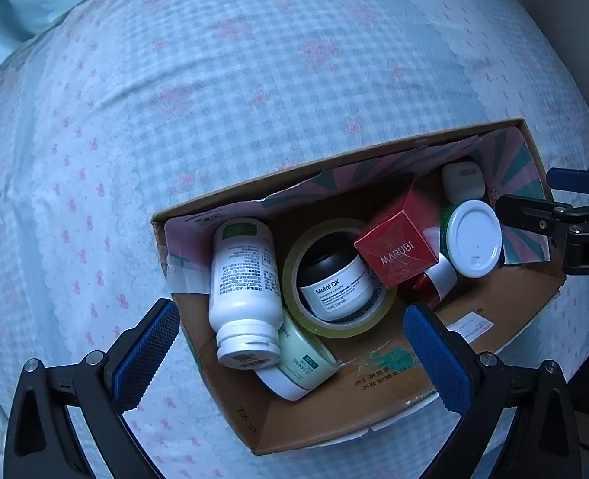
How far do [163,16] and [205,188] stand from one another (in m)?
0.27

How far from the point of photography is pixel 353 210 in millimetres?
233

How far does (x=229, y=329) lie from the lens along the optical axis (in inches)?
5.67

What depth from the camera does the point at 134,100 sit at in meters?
0.23

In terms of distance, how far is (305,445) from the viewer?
13.7 cm

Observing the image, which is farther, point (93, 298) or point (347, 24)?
point (347, 24)

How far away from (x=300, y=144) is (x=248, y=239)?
11.1 cm

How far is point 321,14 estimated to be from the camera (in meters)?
0.24

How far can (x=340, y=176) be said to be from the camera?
0.558 feet

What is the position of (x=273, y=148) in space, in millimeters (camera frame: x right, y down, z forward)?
(-19, -84, 237)

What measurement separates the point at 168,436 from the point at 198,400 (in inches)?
3.16

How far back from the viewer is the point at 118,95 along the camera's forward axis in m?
0.23

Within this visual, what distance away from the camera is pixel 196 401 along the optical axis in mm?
225

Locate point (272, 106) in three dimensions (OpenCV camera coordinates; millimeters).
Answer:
(-21, -130, 237)

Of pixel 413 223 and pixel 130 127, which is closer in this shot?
pixel 413 223

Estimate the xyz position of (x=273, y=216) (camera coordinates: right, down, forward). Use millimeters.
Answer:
(-17, -19, 221)

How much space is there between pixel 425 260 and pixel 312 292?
8.4cm

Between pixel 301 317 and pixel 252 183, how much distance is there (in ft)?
0.35

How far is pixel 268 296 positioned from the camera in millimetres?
159

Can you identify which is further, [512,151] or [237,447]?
[237,447]

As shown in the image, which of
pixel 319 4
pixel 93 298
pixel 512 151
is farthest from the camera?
pixel 319 4

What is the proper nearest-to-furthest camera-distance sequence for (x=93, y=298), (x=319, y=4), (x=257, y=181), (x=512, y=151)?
(x=257, y=181)
(x=512, y=151)
(x=93, y=298)
(x=319, y=4)

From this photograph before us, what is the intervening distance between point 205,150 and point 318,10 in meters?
0.23
